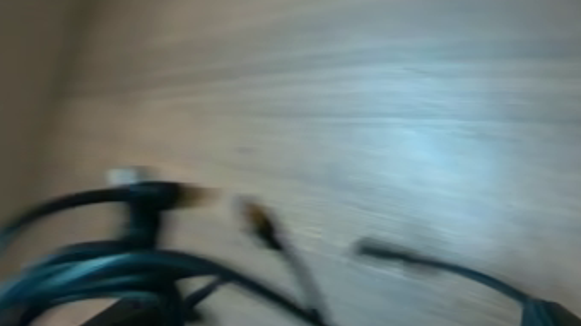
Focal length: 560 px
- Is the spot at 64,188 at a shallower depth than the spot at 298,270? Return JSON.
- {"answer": false}
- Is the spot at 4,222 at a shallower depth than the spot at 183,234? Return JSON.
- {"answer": false}
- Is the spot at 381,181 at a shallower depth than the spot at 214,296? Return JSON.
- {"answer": true}
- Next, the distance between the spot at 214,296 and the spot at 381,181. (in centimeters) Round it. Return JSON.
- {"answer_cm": 21}
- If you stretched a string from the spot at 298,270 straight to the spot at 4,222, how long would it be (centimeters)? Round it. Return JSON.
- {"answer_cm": 65}
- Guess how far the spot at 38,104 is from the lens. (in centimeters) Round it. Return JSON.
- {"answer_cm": 93}
